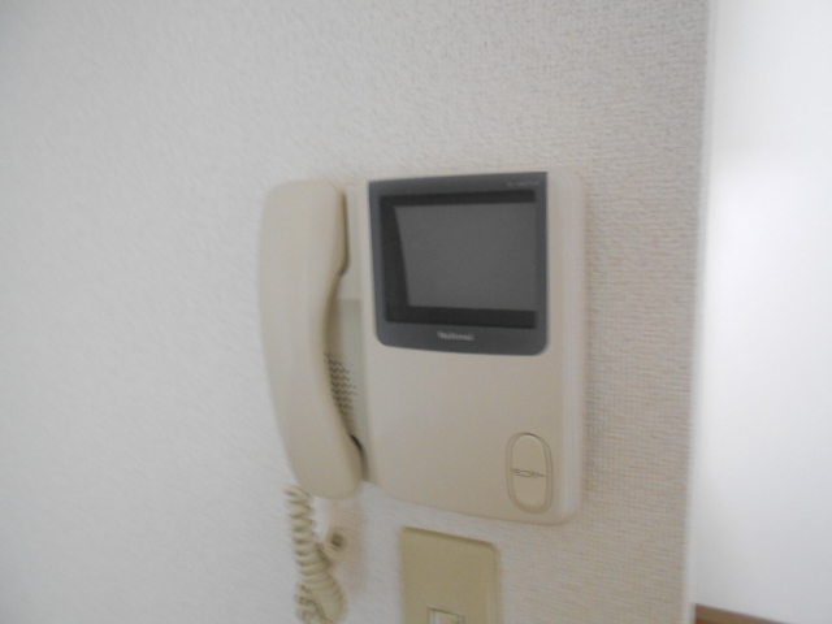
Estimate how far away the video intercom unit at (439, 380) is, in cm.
35.5
